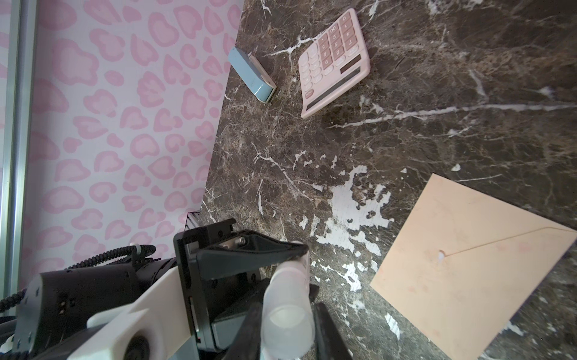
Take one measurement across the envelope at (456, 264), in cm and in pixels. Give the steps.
True size ≈ 16.0 cm
Edges: (410, 322), (507, 203)
Size in pixels = √((507 − 410)² + (322 − 203)²) = 154 px
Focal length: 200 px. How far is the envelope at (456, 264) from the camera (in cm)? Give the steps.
Distance from the camera = focal length × true size ÷ size in pixels = 200 × 16.0 ÷ 154 = 20.8 cm
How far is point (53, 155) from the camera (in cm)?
48.3
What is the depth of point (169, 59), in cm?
57.1
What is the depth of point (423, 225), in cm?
24.3
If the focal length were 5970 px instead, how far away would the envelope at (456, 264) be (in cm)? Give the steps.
Distance from the camera = focal length × true size ÷ size in pixels = 5970 × 16.0 ÷ 154 = 620.3 cm
